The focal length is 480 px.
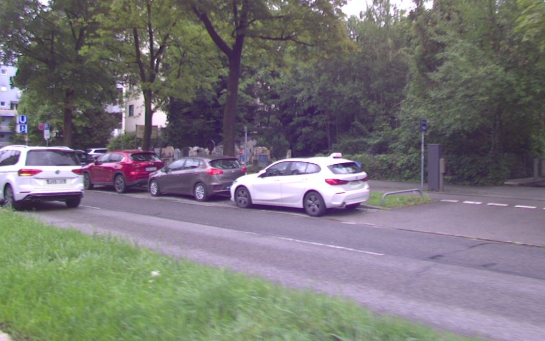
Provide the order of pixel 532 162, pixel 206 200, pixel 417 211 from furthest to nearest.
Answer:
1. pixel 532 162
2. pixel 206 200
3. pixel 417 211

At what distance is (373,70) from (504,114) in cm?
1269

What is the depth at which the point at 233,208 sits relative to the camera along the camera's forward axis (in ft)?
45.6

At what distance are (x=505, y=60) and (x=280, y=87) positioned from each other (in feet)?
71.1

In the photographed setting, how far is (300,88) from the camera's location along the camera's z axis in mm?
34035

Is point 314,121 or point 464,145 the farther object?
point 314,121

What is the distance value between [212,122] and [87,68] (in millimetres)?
14182

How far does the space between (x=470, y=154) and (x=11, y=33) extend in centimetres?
2400

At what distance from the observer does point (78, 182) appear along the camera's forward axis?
38.7 feet

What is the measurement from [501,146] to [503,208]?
7.31 metres

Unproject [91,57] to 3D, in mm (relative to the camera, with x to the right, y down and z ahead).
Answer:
(-9967, -6075, 26713)

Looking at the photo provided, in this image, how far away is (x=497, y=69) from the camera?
48.9 feet

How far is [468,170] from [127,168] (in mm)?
13512

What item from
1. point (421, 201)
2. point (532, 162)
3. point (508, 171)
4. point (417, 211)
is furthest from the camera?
point (532, 162)

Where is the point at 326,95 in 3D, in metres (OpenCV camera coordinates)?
(4.20, -5.56, 36.53)

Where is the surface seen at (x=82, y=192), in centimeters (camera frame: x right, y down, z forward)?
(-455, 50, 1180)

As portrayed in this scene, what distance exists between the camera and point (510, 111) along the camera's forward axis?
16.3 m

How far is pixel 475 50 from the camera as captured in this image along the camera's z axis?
710 inches

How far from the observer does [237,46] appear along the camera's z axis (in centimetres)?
1911

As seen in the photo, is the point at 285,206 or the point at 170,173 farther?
the point at 170,173

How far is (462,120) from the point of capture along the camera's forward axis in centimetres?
1740

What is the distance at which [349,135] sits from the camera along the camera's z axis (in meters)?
38.1

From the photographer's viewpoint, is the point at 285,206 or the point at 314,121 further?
the point at 314,121
